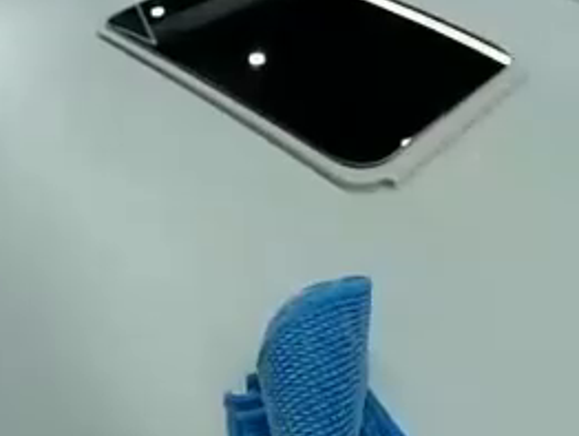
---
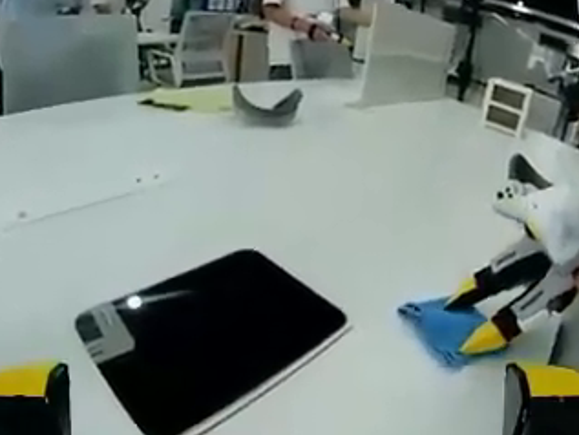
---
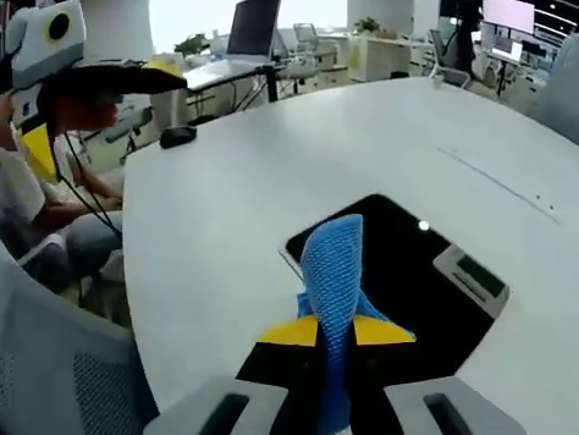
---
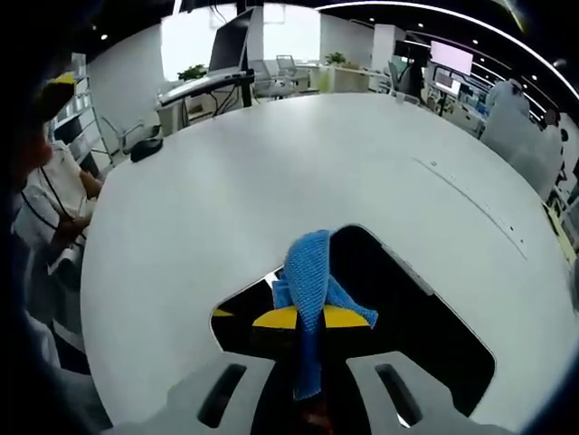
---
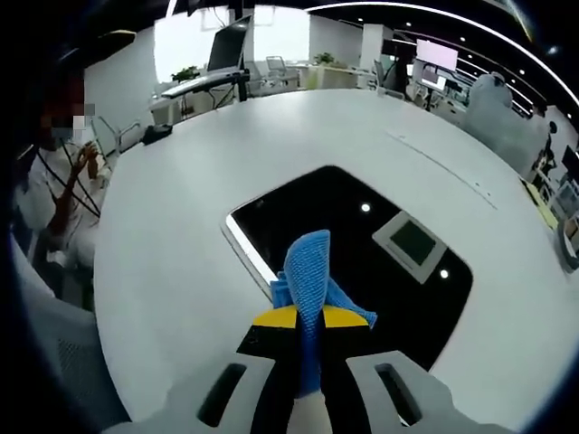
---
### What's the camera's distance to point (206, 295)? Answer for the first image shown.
Roughly 6.3 inches.

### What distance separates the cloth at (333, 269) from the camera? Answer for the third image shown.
4.3 inches from the camera.

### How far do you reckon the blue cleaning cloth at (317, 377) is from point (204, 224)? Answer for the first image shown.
About 3.6 inches.

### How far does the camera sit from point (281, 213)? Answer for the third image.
13.7 inches.

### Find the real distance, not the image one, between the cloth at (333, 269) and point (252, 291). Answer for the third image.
About 6.8 inches.

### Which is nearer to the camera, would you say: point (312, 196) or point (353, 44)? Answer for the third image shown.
Going with point (312, 196).

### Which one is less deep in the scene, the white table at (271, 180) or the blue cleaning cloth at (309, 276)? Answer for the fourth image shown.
The blue cleaning cloth is the nearer one.

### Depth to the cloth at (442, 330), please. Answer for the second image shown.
Estimated at 14.5 inches.

